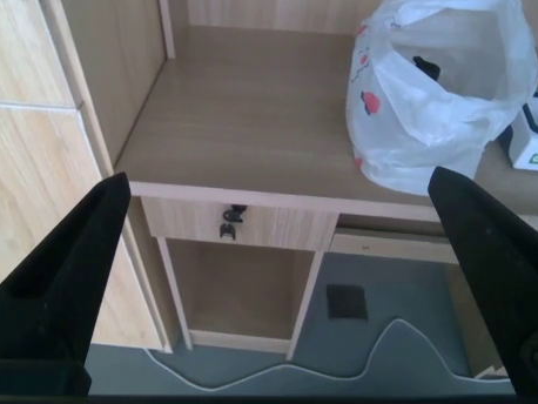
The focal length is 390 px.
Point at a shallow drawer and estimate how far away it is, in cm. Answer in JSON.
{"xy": [284, 228], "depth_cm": 58.1}
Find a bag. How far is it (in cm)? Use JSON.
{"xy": [423, 122], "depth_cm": 41.1}
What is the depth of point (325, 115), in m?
0.620
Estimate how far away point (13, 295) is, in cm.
8.0
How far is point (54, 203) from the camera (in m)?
0.567
